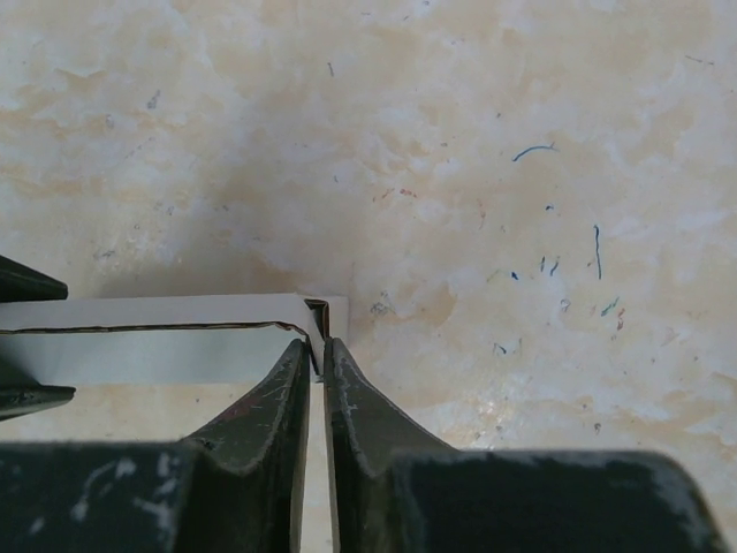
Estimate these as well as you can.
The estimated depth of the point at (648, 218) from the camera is 23.5cm.
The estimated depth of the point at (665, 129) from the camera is 23.8cm.
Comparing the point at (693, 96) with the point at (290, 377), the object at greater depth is the point at (693, 96).
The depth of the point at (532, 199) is 23.7cm.
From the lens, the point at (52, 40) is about 24.8cm away.
